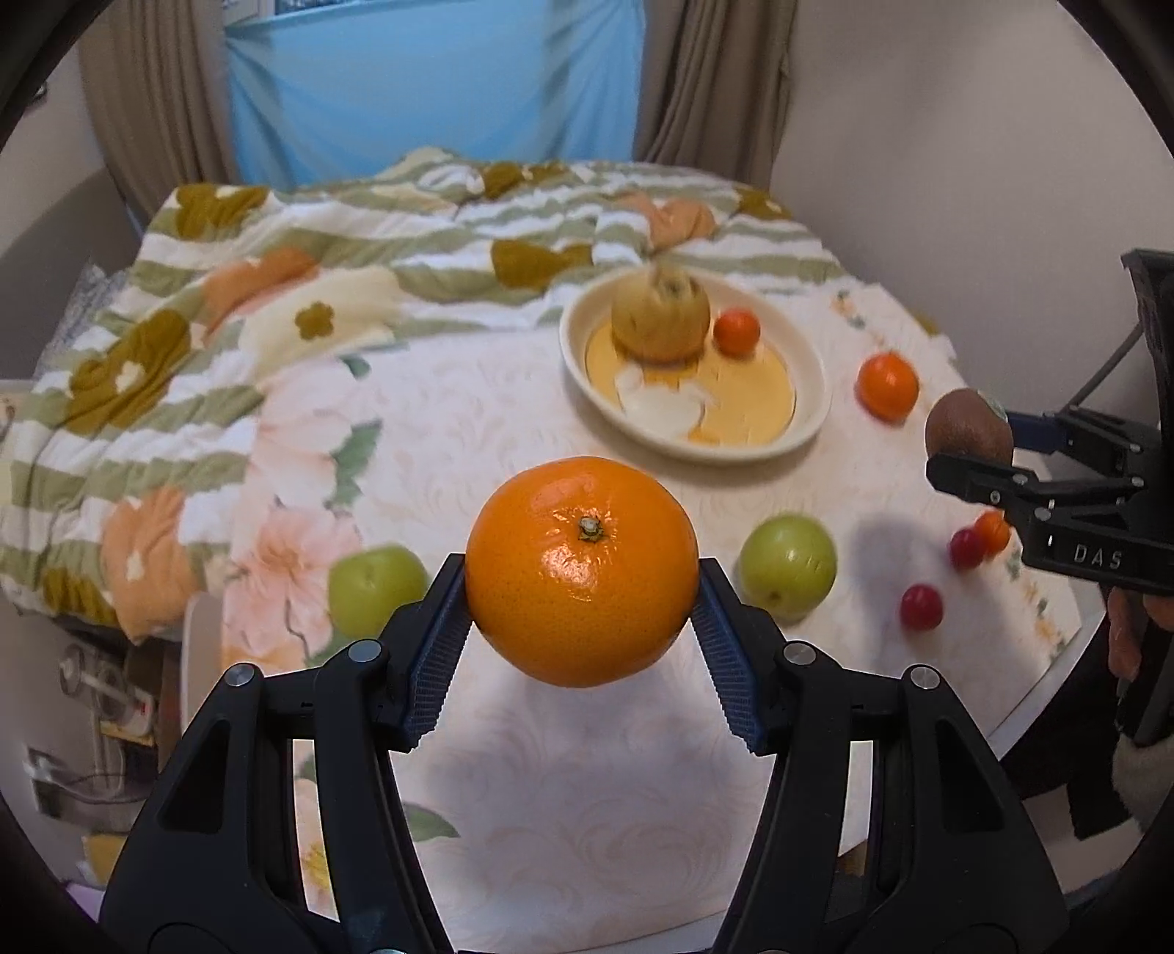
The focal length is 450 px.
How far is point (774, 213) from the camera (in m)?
0.985
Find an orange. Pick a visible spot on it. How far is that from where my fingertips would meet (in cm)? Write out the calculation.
Where the fingertips would meet: at (583, 567), depth ~ 13.1 cm
Orange: at (582, 571), depth ~ 8.8 cm
Forward = object depth - fingertip depth = 8.8 - 13.1 = -4.3 cm
Right of the fingertips ~ 0.0 cm
Down from the fingertips ~ -1.0 cm
Straight-line distance = sqrt(forward**2 + right**2 + down**2) = sqrt((-4.3)**2 + 0.0**2 + (-1.0)**2) = 4.4 cm
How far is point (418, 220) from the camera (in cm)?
76.1
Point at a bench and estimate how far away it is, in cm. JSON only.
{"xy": [588, 808], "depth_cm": 16.1}
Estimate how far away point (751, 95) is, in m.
1.043
